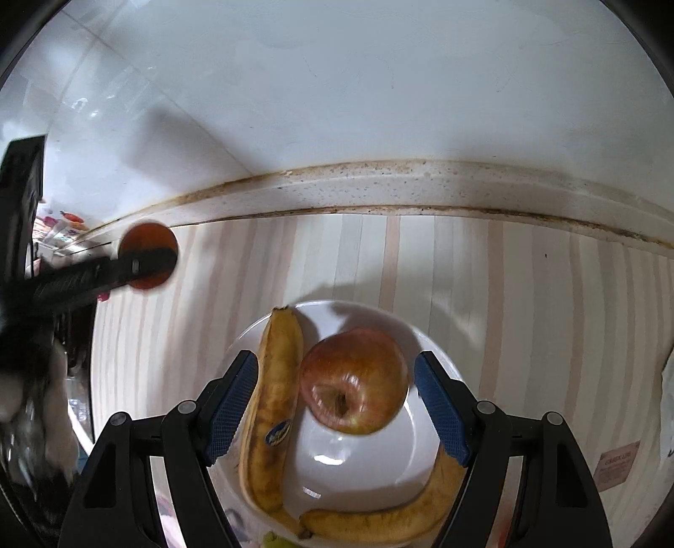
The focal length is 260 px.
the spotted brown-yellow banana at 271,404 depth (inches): 6.4
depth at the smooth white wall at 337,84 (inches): 4.4
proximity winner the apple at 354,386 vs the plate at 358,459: apple
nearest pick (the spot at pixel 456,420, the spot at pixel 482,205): spot at pixel 456,420
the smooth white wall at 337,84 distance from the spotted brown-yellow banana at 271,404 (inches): 8.0
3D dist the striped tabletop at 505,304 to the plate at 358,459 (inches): 6.4
